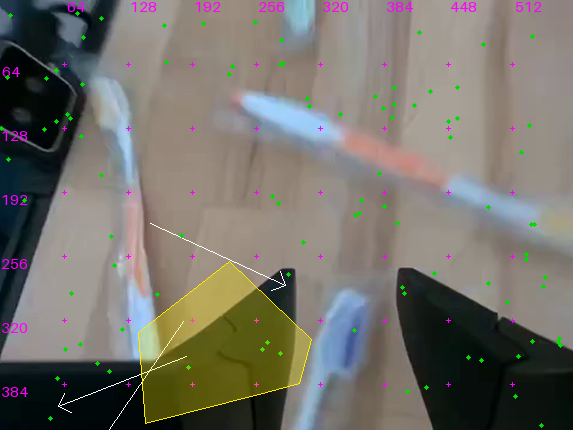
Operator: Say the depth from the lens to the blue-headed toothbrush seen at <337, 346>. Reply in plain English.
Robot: Looking through the camera, the blue-headed toothbrush seen at <337, 346> is about 0.159 m away.
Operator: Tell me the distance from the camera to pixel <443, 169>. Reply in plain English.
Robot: Pixel <443, 169> sits 0.171 m from the camera.
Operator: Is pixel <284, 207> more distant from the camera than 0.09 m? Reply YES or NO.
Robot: YES
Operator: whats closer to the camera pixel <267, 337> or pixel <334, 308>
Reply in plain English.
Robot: Comparing pixel <267, 337> and pixel <334, 308>, the smaller distance from the camera belongs to pixel <267, 337>.
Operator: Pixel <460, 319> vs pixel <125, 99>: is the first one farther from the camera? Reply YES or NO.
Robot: NO
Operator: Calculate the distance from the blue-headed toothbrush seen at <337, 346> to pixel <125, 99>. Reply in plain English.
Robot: The straight-line distance between the blue-headed toothbrush seen at <337, 346> and pixel <125, 99> is 0.182 m.
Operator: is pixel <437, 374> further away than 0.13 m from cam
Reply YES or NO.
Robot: NO
